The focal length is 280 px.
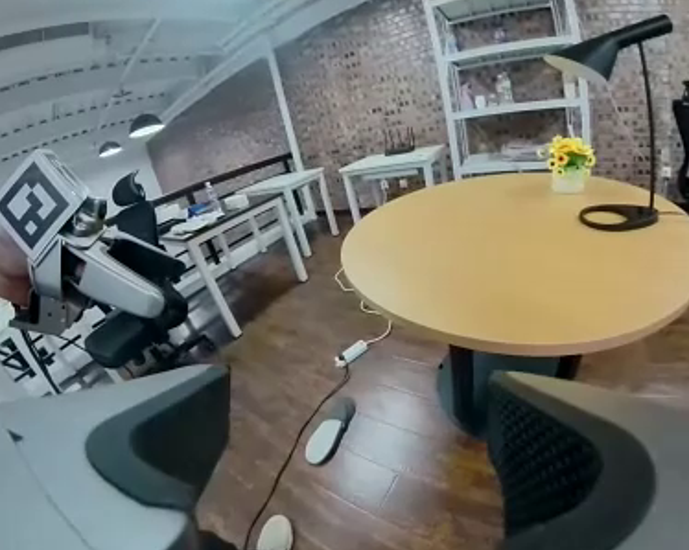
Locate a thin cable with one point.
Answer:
(275, 482)

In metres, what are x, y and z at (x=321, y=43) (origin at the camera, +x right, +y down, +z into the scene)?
(-0.386, -3.239, 3.121)

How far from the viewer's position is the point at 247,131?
486.0 centimetres

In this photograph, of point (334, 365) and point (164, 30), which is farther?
point (164, 30)

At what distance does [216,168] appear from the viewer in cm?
607.8

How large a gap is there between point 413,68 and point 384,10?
87.2 centimetres

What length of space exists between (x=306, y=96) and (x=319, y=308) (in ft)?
11.05

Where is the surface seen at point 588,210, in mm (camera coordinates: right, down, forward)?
(717, -172, 627)

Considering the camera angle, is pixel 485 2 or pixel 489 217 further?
pixel 485 2

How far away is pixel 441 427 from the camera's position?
1.07 m

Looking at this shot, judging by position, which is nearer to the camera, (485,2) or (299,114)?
(485,2)

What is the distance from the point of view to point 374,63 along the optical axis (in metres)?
2.88

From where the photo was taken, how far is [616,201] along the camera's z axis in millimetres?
630

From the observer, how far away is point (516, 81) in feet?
6.99

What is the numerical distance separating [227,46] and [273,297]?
15.410 ft

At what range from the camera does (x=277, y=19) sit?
314.9 cm

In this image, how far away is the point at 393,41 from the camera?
259.9cm

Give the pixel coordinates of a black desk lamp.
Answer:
[603, 52]

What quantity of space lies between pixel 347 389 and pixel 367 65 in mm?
3620
